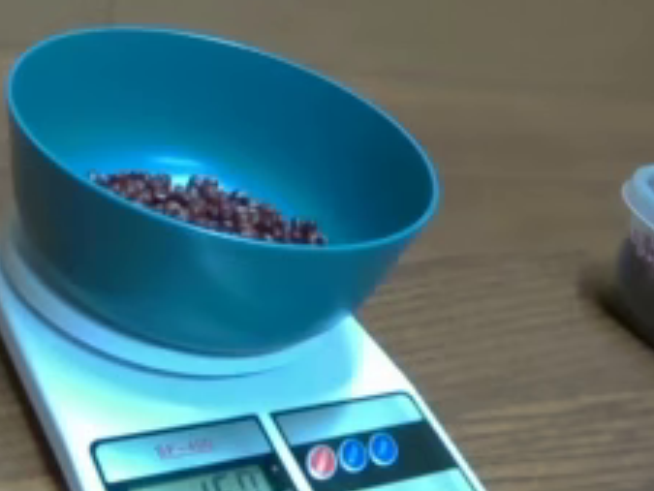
Operator: the blue bowl, width
(Unit: centimeters) A rough figure will do.
Robot: 13 centimeters or so.
Operator: If I'm looking through this camera, how far away is the scale? (Unit: centimeters) A rough figure will do.
Robot: Somewhere near 33 centimeters.
Operator: What's the distance from my viewpoint to the blue bowl? (Unit: centimeters) A rough figure will do.
Robot: It's 42 centimeters away.
